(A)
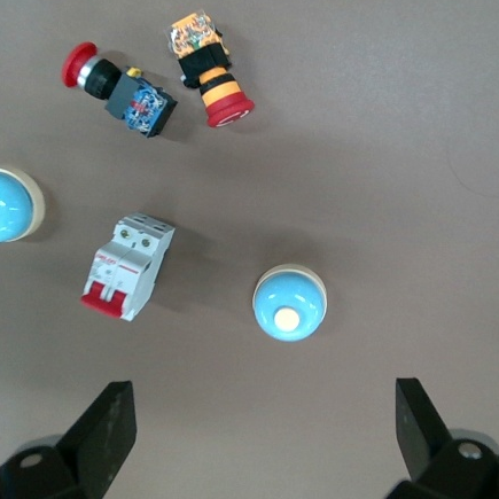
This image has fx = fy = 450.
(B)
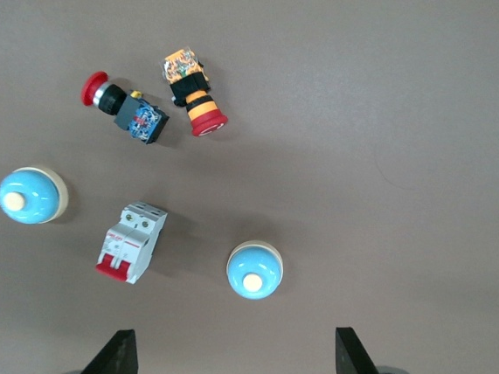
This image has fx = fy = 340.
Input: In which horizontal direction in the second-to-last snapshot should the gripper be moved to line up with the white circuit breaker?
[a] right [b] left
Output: b
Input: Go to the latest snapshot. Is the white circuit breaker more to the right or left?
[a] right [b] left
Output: b
